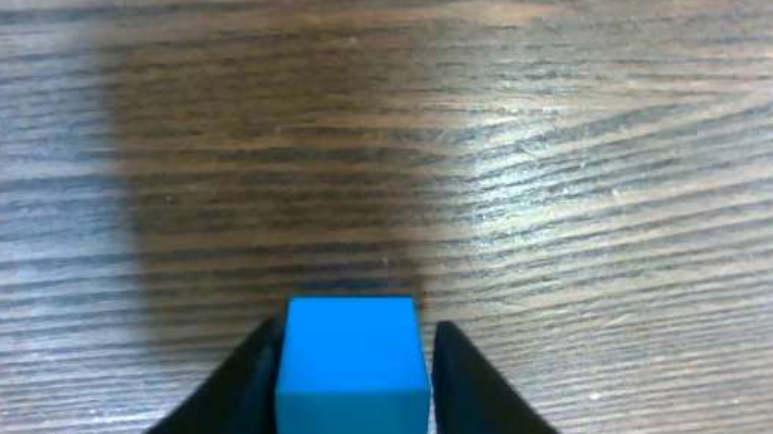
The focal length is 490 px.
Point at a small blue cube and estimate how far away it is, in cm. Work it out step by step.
Pixel: (353, 391)
Opposite edges: (278, 376), (427, 376)
Size in the image = 427 - 278 = 149 px
Physical size ≈ 2.4 cm
Distance from the camera = focal length · physical size / size in the image = 490 · 2.4 / 149 = 7.9 cm
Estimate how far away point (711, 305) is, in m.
0.108
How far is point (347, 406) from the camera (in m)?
0.075
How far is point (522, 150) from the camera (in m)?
0.092
